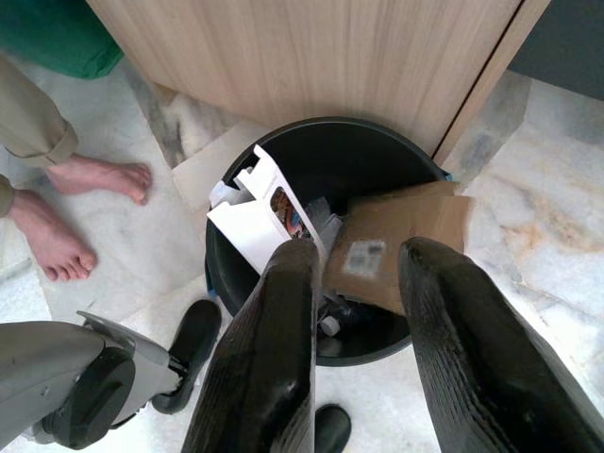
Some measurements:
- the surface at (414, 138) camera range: 524 mm
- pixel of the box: (393, 240)
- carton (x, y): (254, 212)
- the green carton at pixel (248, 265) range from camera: can't see any green carton
